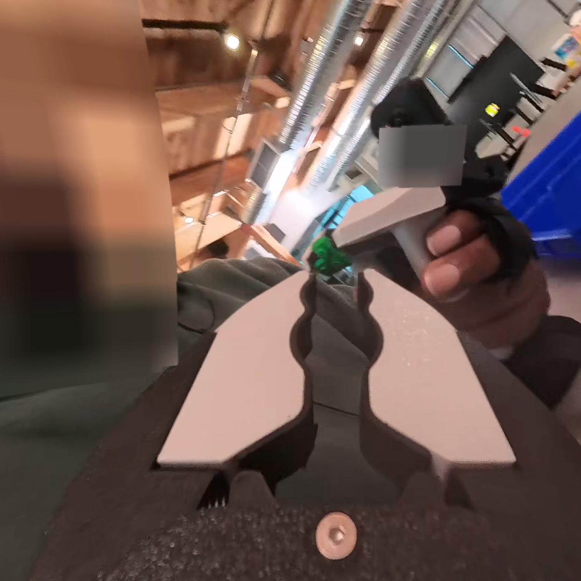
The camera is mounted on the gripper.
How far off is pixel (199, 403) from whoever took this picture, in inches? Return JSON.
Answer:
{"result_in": 3.0}
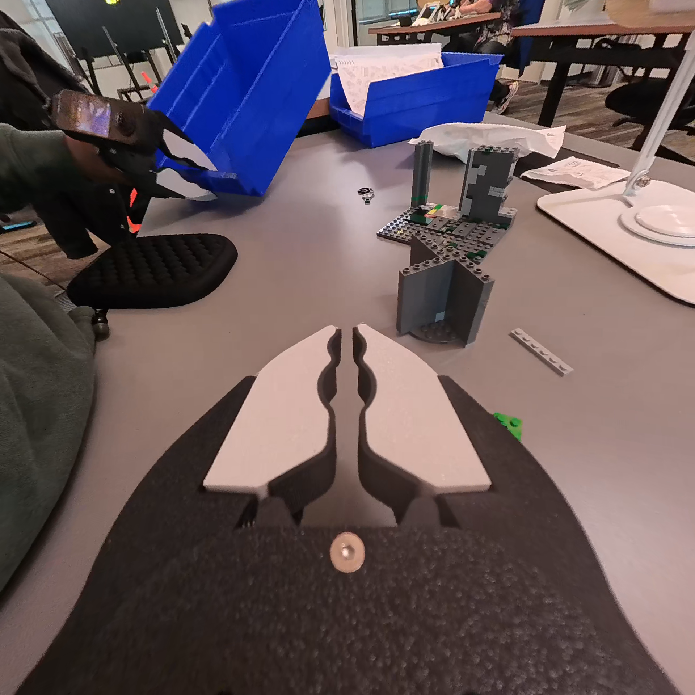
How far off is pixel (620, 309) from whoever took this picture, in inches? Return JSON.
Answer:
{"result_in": 9.4}
